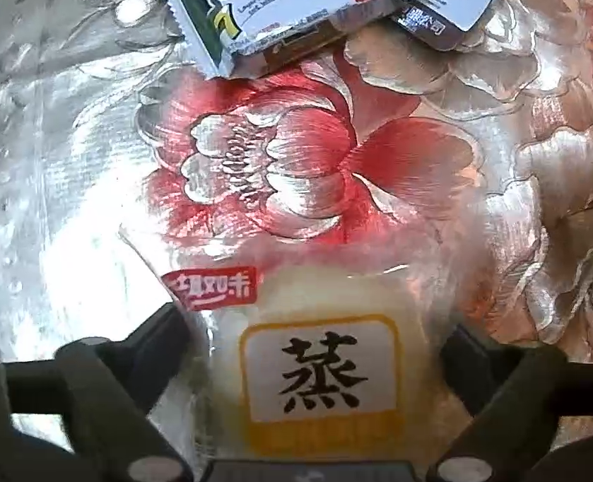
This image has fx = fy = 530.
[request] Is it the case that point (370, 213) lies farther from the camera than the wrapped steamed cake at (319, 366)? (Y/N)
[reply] Y
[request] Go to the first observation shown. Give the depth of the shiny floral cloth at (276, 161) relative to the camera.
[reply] Maybe 168 millimetres.
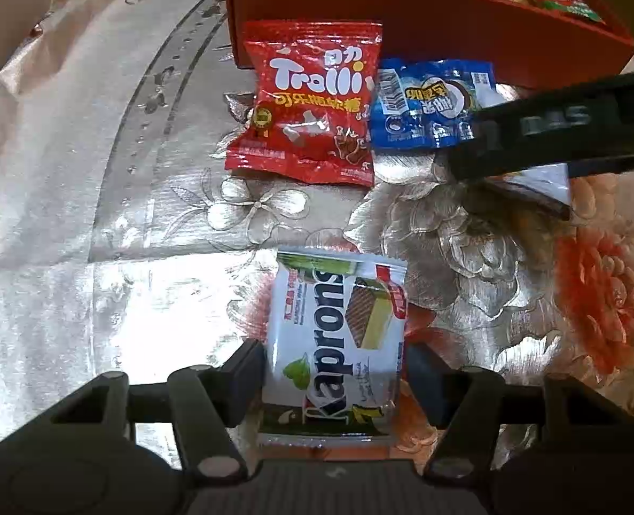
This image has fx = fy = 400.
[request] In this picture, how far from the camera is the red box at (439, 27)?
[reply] Its depth is about 199 millimetres.
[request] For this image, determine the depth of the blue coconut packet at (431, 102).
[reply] The depth is 207 millimetres.
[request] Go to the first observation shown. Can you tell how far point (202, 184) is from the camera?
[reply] That's 168 millimetres.
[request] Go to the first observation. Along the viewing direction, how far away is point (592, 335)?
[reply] Approximately 156 millimetres.
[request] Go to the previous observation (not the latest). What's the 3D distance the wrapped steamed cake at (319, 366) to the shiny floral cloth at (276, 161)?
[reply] Around 76 millimetres.
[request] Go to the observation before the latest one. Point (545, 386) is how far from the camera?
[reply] That's 82 millimetres.
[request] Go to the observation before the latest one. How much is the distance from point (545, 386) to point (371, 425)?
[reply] ~45 millimetres
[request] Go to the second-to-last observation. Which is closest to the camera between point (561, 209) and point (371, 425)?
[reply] Point (371, 425), I think.
